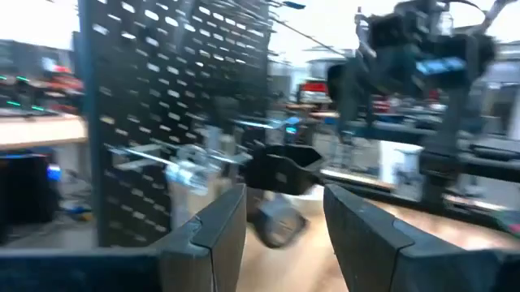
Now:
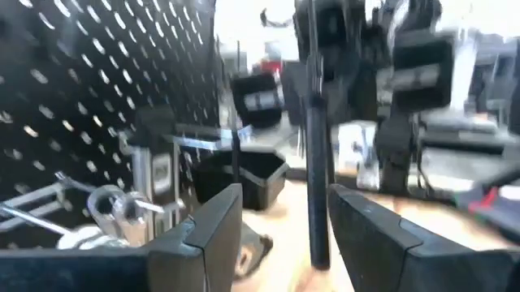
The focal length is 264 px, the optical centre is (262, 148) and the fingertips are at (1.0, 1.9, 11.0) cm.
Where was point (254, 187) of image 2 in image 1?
[294, 172]
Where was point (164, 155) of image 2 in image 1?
[227, 135]
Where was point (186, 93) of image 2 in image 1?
[246, 92]
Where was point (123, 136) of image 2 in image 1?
[198, 118]
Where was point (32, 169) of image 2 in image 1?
[139, 132]
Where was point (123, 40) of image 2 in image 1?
[207, 45]
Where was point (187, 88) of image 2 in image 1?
[247, 88]
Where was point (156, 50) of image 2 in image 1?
[228, 55]
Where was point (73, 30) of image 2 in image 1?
[179, 35]
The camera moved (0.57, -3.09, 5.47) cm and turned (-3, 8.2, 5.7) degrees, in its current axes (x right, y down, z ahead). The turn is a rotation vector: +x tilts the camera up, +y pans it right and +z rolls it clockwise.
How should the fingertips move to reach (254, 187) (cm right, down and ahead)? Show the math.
Same point in image 1: (294, 172)
Lens distortion: small
Corrected for the turn = (294, 172) rotated by (3, -8.2, -5.7) degrees = (258, 157)
Disparity in y = 157 - 187 = -30 px
Pixels from centre = 157 - 148 = 9 px
Depth = (focal length * move down - pixels from centre * move ahead) / disparity = (264 * (-3.09) - 9 * 5.47) / (-30) = (-815.76 - 49.23) / (-30) = -864.99 / (-30) = 28.8 cm
Right of the camera = (x - centre x) * depth / focal length = (254 - 262) * 28.8 / 264 = -0.9 cm
Down from the camera = (y - centre y) * depth / focal length = (187 - 148) * 28.8 / 264 = 4.3 cm
From the fingertips = (right, down, depth) - fingertips = (-0.9, 4.3, 28.8) - (1.0, 1.9, 11.0) = (-1.9, 2.4, 17.8) cm
Is that point where the fingertips would close? no
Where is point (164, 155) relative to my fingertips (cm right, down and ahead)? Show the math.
Same point in image 1: (227, 135)
Lens distortion: small
Corrected for the turn = (227, 135) rotated by (3, -8.2, -5.7) degrees = (186, 126)
Disparity in y = 126 - 155 = -29 px
Pixels from centre = 126 - 148 = -22 px
Depth = (focal length * move down - pixels from centre * move ahead) / disparity = (264 * (-3.09) - (-22) * 5.47) / (-29) = (-815.76 - (-120.34)) / (-29) = -695.42 / (-29) = 24.0 cm
Right of the camera = (x - centre x) * depth / focal length = (164 - 262) * 24.0 / 264 = -8.9 cm
Down from the camera = (y - centre y) * depth / focal length = (155 - 148) * 24.0 / 264 = 0.6 cm
From the fingertips = (right, down, depth) - fingertips = (-8.9, 0.6, 24.0) - (1.0, 1.9, 11.0) = (-9.9, -1.3, 13.0) cm
Is that point where the fingertips would close? no
